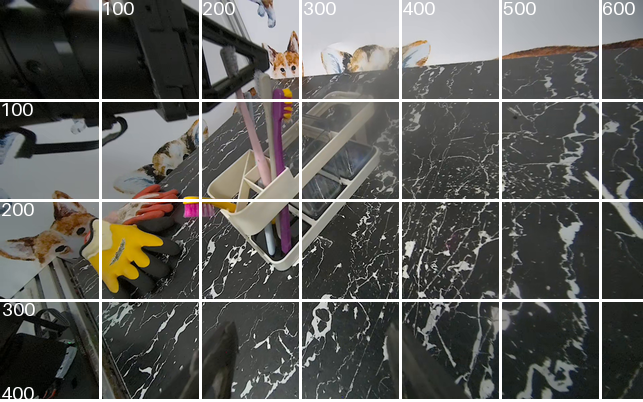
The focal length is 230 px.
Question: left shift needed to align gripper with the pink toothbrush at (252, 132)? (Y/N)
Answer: Y.

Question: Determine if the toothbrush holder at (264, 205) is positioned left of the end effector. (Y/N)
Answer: Y.

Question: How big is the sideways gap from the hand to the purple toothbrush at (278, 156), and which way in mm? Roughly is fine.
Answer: 34 mm left.

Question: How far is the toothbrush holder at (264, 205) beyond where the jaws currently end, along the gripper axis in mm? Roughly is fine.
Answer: Approx. 141 mm.

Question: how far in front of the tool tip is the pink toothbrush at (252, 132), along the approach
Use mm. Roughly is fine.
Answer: Approx. 159 mm.

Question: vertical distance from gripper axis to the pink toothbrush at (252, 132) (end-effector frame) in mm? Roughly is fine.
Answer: 48 mm up.

